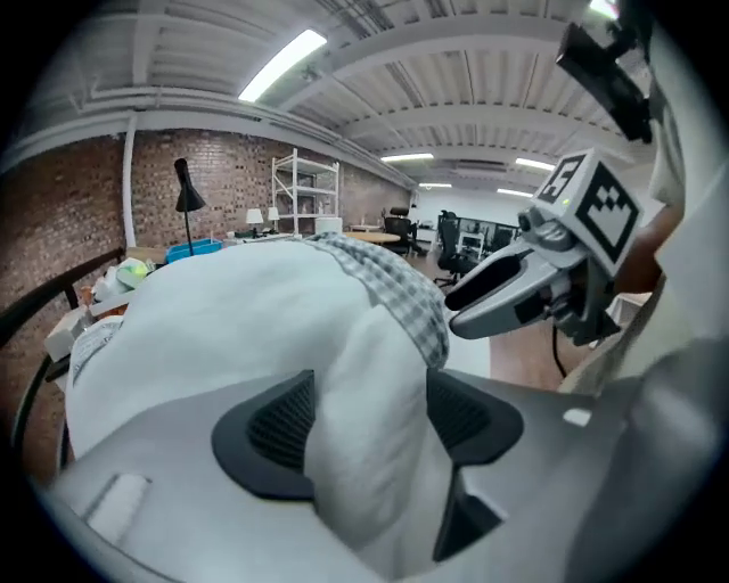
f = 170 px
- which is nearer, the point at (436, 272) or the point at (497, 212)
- The point at (436, 272).
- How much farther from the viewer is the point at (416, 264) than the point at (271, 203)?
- 1.29 m.
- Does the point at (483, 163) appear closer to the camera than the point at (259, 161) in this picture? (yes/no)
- No.
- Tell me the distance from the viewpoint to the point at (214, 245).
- 0.70 m.
